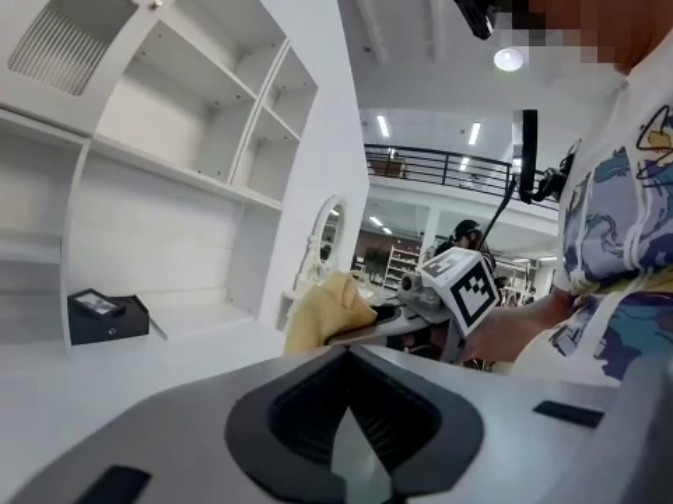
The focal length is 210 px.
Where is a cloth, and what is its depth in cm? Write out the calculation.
Location: (330, 308)
Edges: (310, 289), (331, 335)
Size in the image = √((331 - 310)² + (335 - 289)²) = 51 px
Physical size ≈ 4.9 cm
Distance from the camera = focal length · physical size / size in the image = 210 · 4.9 / 51 = 20.2 cm
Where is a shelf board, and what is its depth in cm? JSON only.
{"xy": [160, 165], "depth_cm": 41.6}
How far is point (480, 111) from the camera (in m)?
3.951
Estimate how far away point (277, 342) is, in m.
0.765
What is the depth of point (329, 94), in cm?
141.3
